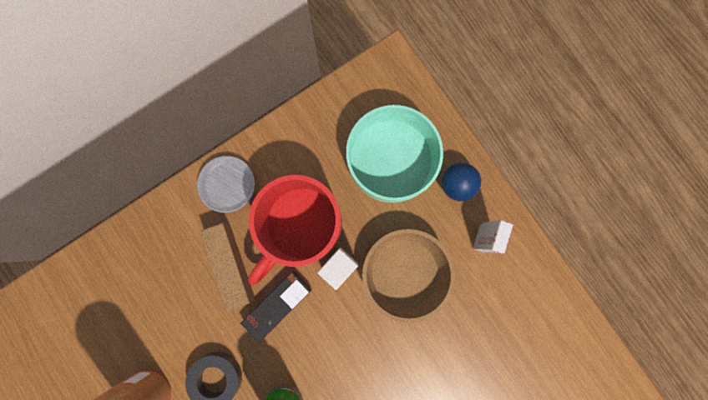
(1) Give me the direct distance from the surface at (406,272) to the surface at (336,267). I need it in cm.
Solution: 10.2 cm
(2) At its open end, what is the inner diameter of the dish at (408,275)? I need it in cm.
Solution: 8.8 cm
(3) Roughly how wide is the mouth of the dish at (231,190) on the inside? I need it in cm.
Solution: 6.1 cm
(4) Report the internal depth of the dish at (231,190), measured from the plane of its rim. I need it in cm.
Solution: 0.8 cm
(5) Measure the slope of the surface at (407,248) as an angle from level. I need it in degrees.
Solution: 0 deg
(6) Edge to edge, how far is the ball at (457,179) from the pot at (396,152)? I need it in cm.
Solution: 0.8 cm
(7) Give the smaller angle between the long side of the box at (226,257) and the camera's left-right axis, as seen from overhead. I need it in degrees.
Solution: 70 deg
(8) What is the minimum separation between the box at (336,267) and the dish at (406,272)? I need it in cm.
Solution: 0.6 cm
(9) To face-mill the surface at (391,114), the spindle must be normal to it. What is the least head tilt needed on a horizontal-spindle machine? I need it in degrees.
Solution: 2 deg
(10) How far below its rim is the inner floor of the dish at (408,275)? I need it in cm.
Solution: 3.1 cm
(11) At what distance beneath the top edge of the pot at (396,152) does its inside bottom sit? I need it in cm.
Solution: 4.4 cm
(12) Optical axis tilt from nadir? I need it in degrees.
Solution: 5 deg
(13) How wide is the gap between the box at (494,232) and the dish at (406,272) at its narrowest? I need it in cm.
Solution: 3.3 cm
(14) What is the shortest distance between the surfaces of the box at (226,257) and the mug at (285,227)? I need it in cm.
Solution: 1.1 cm
